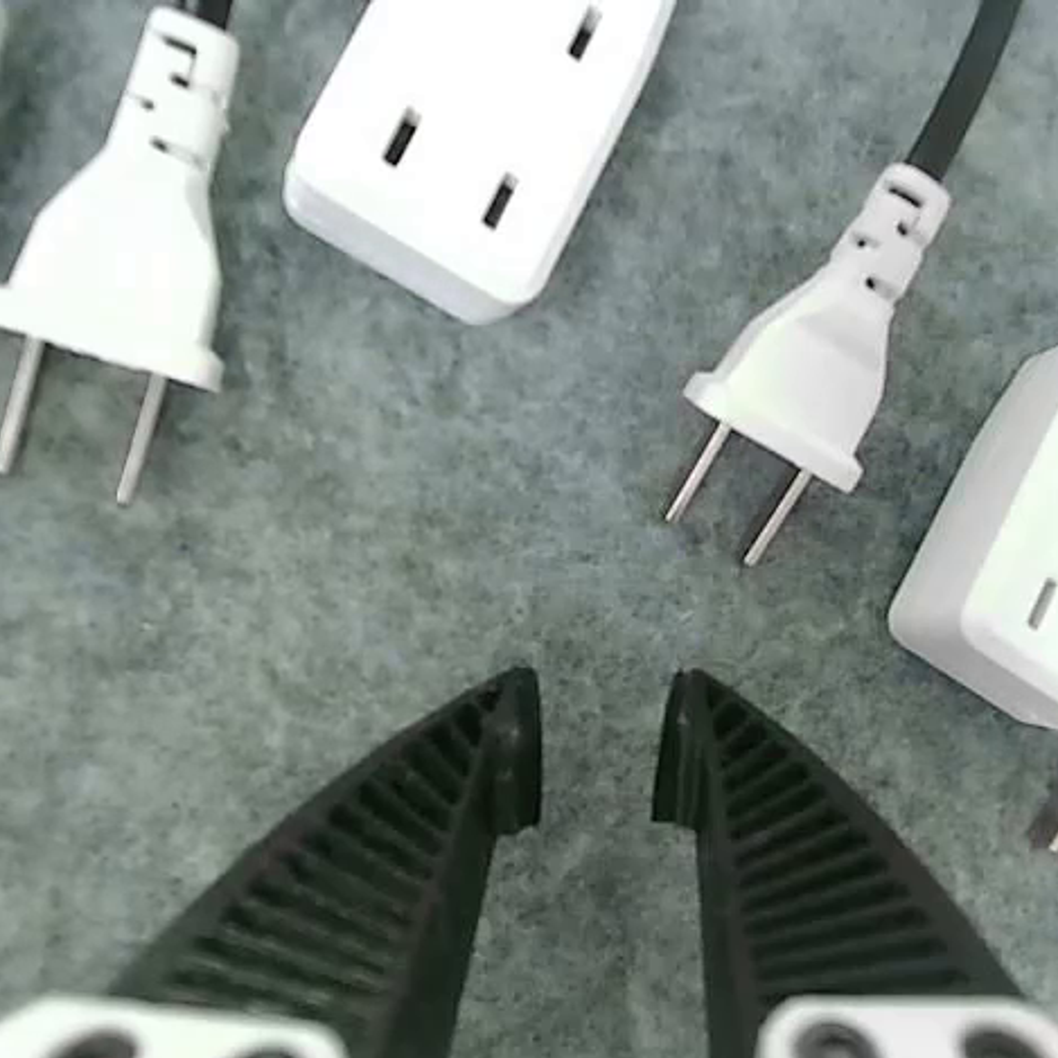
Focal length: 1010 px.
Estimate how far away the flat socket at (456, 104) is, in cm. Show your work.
Actual size: about 3.4 cm
Opposite edges: (346, 49), (598, 175)
Apparent size = sqrt((598 - 346)^2 + (175 - 49)^2) = 282 px
Depth = focal length * actual size / apparent size = 1010 * 3.4 / 282 = 12.2 cm
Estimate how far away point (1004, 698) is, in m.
0.149
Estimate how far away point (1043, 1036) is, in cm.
7.5
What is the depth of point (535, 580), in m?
0.142
